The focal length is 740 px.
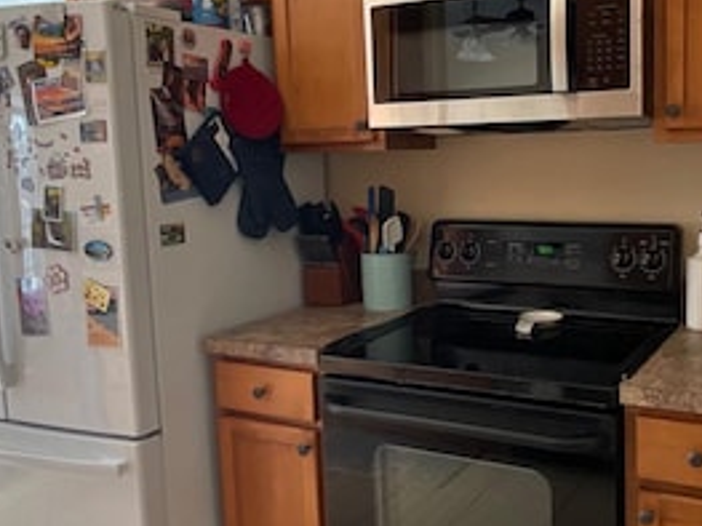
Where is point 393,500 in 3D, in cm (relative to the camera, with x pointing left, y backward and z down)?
(-12, -180, 56)

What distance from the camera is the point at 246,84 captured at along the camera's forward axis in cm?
211

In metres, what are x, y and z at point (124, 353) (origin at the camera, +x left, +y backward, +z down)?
(0.52, -1.95, 0.21)

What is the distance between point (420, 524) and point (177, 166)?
1.08m

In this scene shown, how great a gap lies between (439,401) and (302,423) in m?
0.46

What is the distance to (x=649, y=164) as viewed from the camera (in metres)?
1.90

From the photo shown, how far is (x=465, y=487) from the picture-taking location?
1658 millimetres

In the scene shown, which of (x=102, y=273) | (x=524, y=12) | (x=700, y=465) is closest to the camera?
(x=700, y=465)

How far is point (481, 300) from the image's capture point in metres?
2.16

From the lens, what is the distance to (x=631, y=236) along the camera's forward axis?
1895mm

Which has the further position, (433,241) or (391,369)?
(433,241)

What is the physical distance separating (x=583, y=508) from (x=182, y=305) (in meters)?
1.13

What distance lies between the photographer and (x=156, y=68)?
1.93 metres

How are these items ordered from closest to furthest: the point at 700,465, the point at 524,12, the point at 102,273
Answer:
the point at 700,465
the point at 524,12
the point at 102,273

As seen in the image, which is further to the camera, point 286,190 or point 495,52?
point 286,190

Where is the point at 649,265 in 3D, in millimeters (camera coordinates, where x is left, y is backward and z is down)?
(-803, -1858, 7)

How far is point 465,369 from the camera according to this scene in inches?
63.9

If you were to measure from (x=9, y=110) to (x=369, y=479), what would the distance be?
4.16 ft

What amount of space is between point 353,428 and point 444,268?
0.64 metres

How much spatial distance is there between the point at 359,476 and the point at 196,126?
993 mm

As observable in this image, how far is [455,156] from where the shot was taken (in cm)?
225

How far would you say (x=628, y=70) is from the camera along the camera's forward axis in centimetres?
152

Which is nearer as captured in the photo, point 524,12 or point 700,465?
point 700,465
